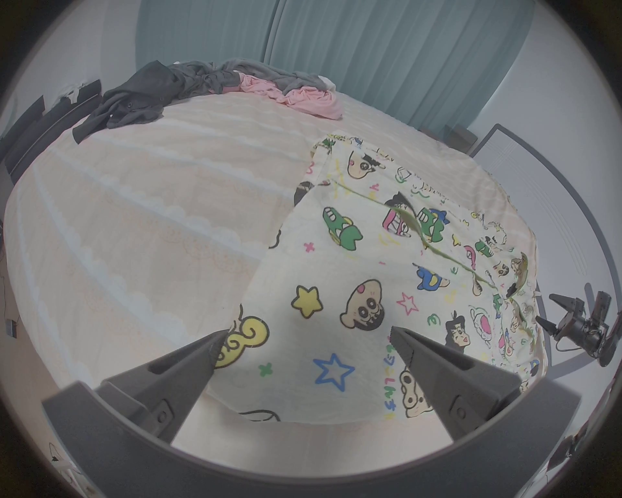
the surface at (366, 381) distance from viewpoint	0.093 m.
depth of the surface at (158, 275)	0.093 m.
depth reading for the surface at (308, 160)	0.215 m.
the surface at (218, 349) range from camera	0.077 m.
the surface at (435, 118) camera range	1.010 m.
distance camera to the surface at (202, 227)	0.123 m.
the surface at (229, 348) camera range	0.082 m.
